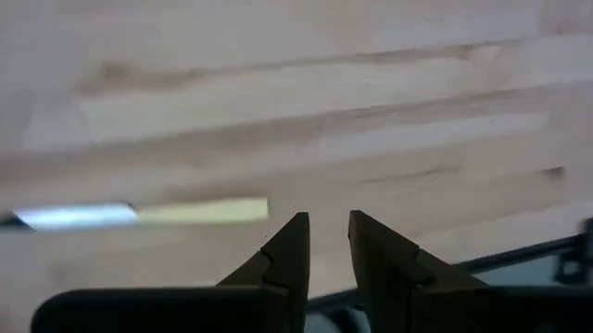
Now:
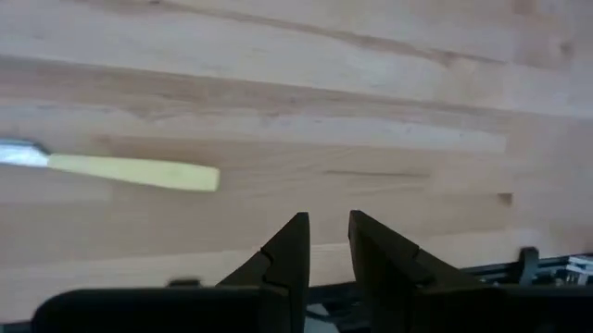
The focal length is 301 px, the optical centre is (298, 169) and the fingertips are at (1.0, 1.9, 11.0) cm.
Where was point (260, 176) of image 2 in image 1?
[303, 196]
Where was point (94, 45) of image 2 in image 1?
[155, 119]
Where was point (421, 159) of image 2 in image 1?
[452, 153]
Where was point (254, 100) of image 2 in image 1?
[286, 133]
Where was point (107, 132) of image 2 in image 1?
[174, 185]
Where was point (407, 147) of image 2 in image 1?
[436, 144]
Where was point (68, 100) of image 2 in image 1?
[143, 166]
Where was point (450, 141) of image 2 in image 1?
[480, 129]
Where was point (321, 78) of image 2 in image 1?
[341, 101]
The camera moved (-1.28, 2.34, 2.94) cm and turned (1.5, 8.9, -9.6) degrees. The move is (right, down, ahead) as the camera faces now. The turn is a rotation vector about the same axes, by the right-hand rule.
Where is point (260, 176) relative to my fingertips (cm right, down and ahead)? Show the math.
Match in image 1: (303, 196)
Lens distortion: small
Corrected for the turn = (303, 196) rotated by (-1.5, -8.9, 9.6) degrees = (251, 201)
Parallax in y = 201 - 176 = 25 px
Pixels from centre = 201 - 169 = 32 px
Depth = (focal length * move down - pixels from centre * move ahead) / parallax = (301 * 2.34 - 32 * 2.94) / 25 = (704.34 - 94.08) / 25 = 610.26 / 25 = 24.4 cm
Right of the camera = (x - centre x) * depth / focal length = (260 - 298) * 24.4 / 301 = -3.1 cm
Down from the camera = (y - centre y) * depth / focal length = (176 - 169) * 24.4 / 301 = 0.6 cm
From the fingertips = (right, down, depth) - fingertips = (-3.1, 0.6, 24.4) - (1.0, 1.9, 11.0) = (-4.1, -1.3, 13.4) cm
Would the fingertips close on that exact spot? no
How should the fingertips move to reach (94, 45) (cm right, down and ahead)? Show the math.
Match in image 1: (155, 119)
Lens distortion: small
Corrected for the turn = (155, 119) rotated by (-1.5, -8.9, 9.6) degrees = (105, 94)
Parallax in y = 94 - 45 = 49 px
Pixels from centre = 94 - 169 = -75 px
Depth = (focal length * move down - pixels from centre * move ahead) / parallax = (301 * 2.34 - (-75) * 2.94) / 49 = (704.34 - (-220.5)) / 49 = 924.84 / 49 = 18.9 cm
Right of the camera ~ -13.0 cm
Down from the camera ~ -7.9 cm
From the fingertips = (right, down, depth) - fingertips = (-13.0, -7.9, 18.9) - (1.0, 1.9, 11.0) = (-14.0, -9.8, 7.9) cm
Would the fingertips close on that exact spot? no
